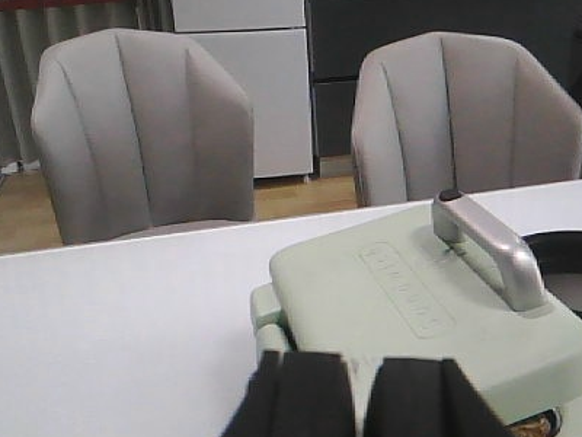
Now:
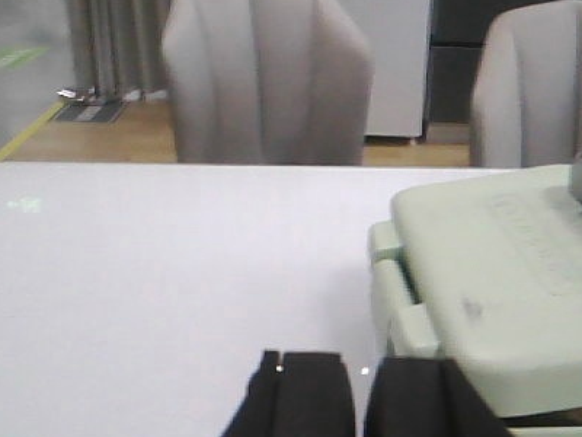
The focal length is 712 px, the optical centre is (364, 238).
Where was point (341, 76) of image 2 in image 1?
[222, 128]
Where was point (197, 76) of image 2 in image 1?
[72, 147]
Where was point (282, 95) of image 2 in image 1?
[166, 153]
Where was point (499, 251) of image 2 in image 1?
[372, 300]
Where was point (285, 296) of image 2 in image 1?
[178, 370]
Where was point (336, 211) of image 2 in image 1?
[225, 273]
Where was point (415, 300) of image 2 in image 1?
hidden
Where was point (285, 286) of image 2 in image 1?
[178, 359]
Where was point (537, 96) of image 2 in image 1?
[413, 128]
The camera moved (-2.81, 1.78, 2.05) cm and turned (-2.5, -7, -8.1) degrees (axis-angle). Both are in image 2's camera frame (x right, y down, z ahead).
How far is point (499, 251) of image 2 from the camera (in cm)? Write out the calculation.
Match in image 1: (372, 300)
Lens distortion: small
Without the rotation = (372, 300) rotated by (2.5, 7, 8.1) degrees = (452, 276)
Shift in x = 452 − 499 = -47 px
Pixels from centre = 452 − 364 = 88 px
Depth = (focal length × move right − pixels from centre × move ahead) / shift = (712 × (-2.81) − 88 × 2.05) / (-47) = (-2000.72 − 180.4) / (-47) = -2181.12 / (-47) = 46.4 cm
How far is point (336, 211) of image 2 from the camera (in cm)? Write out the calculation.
Match in image 1: (225, 273)
Lens distortion: small
Without the rotation = (225, 273) rotated by (2.5, 7, 8.1) degrees = (312, 228)
Shift in x = 312 − 336 = -24 px
Pixels from centre = 312 − 364 = -52 px
Depth = (focal length × move right − pixels from centre × move ahead) / shift = (712 × (-2.81) − (-52) × 2.05) / (-24) = (-2000.72 − (-106.6)) / (-24) = -1894.12 / (-24) = 78.9 cm
